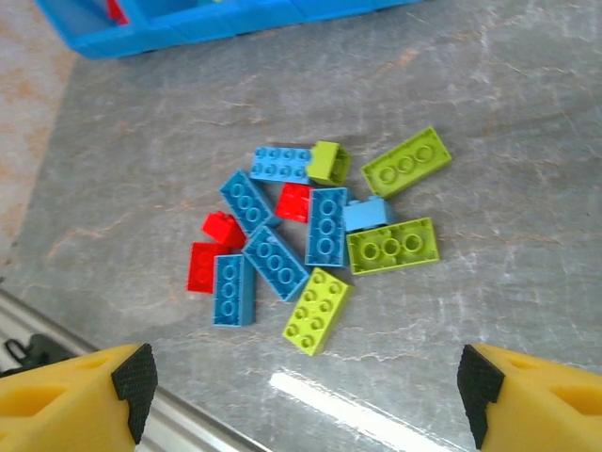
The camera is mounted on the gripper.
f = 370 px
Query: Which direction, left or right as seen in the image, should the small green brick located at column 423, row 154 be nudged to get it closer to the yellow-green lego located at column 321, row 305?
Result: left
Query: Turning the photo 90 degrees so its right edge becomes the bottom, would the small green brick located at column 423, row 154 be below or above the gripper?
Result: below
